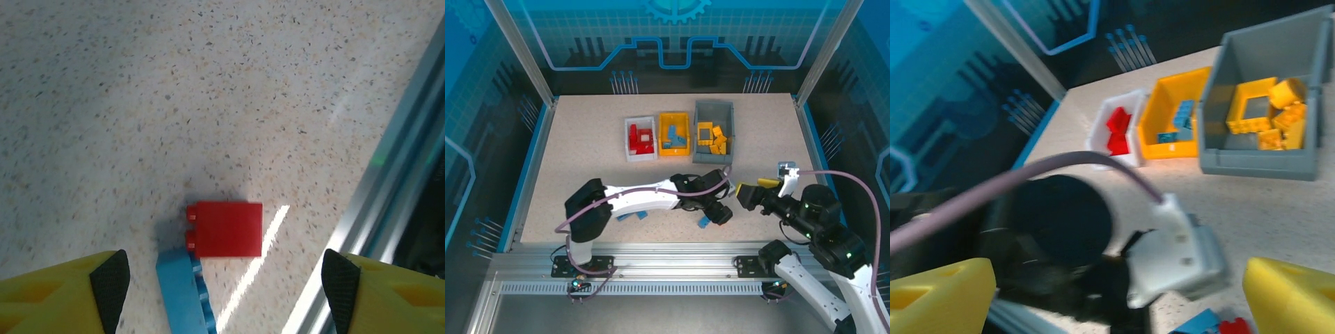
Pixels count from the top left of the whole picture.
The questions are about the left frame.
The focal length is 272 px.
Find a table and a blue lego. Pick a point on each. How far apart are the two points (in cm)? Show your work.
Table: at (173, 83), depth ≈ 18.7 cm
Blue lego: at (184, 296), depth ≈ 14.6 cm
Offset in the image plane ≈ 12.8 cm
Depth offset = 18.7 − 14.6 = 4.1 cm
Distance = √(offset in the image plane² + depth offset²) = √(12.8² + 4.1²) = 13.4 cm
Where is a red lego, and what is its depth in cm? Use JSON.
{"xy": [226, 228], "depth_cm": 15.3}
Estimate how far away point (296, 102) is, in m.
0.202
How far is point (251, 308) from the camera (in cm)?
18.2
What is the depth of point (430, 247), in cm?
20.2
